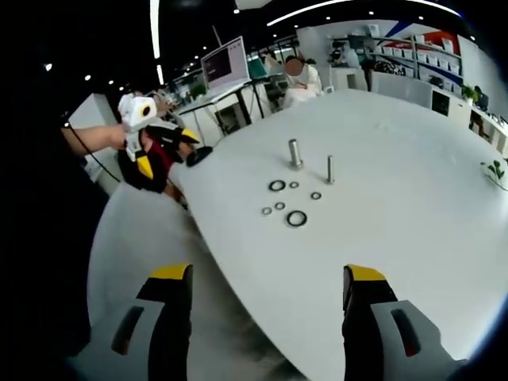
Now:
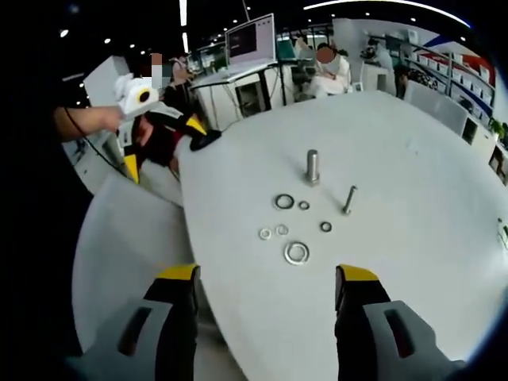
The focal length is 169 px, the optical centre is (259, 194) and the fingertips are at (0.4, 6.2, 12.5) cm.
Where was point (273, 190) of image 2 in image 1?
[266, 179]
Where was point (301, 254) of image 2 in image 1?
[299, 219]
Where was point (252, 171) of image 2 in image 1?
[246, 169]
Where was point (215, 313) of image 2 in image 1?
[234, 288]
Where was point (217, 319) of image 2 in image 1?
[237, 294]
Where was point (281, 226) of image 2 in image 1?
[278, 203]
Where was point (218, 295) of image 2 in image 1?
[232, 273]
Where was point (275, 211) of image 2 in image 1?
[270, 193]
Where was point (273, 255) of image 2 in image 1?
[276, 225]
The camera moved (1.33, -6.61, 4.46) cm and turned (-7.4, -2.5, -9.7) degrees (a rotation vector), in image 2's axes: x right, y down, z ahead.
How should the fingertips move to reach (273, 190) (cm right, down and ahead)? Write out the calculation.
In image 1: (266, 179)
Lens distortion: small
Without the rotation = (266, 179) rotated by (7.4, 2.5, 9.7) degrees = (278, 159)
Shift in y = 159 - 190 = -31 px
Pixels from centre = 159 - 194 = -35 px
Depth = (focal length * move down - pixels from centre * move ahead) / shift = (169 * (-6.61) - (-35) * 4.46) / (-31) = (-1117.09 - (-156.1)) / (-31) = -960.99 / (-31) = 31.0 cm
Right of the camera = (x - centre x) * depth / focal length = (273 - 259) * 31.0 / 169 = 2.6 cm
Down from the camera = (y - centre y) * depth / focal length = (190 - 194) * 31.0 / 169 = -0.7 cm
Offset = (right, down, depth) - fingertips = (2.6, -0.7, 31.0) - (0.4, 6.2, 12.5) = (2.2, -6.9, 18.5) cm
Between the fingers? no
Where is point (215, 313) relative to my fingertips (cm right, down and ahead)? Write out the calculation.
In image 1: (234, 288)
Lens distortion: too large to triangulate
Depth: about 18.2 cm
Right of the camera: about -6.0 cm
Down from the camera: about 16.3 cm
Offset = (right, down, depth) - fingertips = (-6.0, 16.3, 18.2) - (0.4, 6.2, 12.5) = (-6.4, 10.1, 5.7) cm
Between the fingers? no
